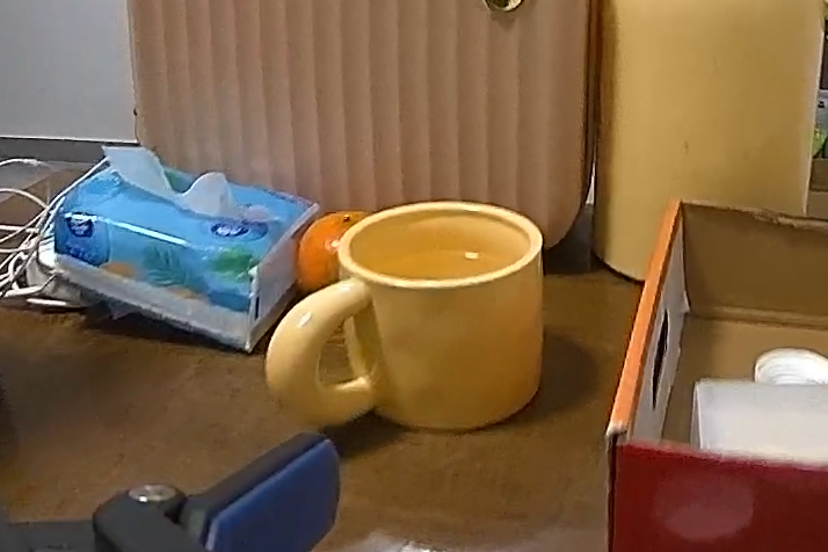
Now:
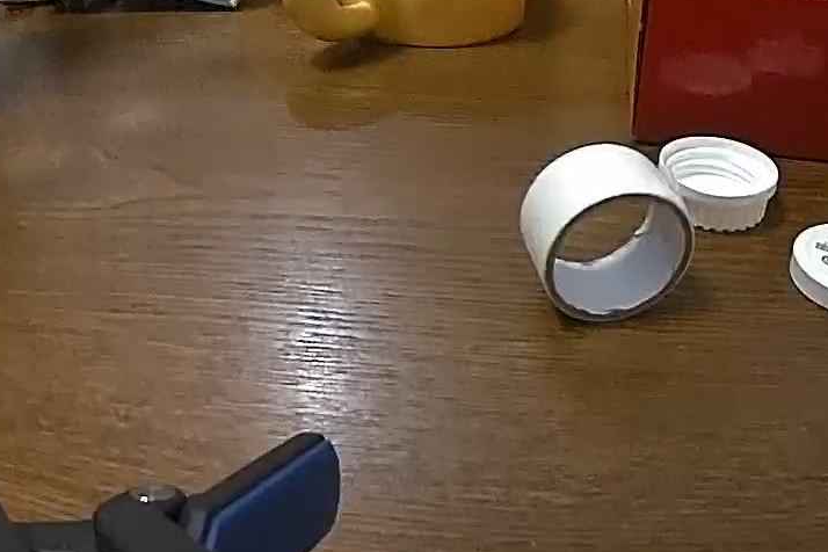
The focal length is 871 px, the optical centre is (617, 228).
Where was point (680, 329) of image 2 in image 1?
out of view
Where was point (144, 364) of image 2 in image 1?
out of view
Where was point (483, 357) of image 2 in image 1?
out of view
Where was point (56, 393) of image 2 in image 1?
out of view
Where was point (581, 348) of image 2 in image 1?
out of view
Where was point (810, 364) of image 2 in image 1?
out of view
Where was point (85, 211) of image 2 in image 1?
out of view
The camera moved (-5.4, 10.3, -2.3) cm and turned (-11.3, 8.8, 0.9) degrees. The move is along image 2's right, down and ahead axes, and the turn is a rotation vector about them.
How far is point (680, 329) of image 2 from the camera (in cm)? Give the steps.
In image 1: out of view, so can't triangulate
Estimated depth ~ 24.3 cm
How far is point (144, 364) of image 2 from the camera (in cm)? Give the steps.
In image 1: out of view, so can't triangulate
Estimated depth ~ 20.4 cm
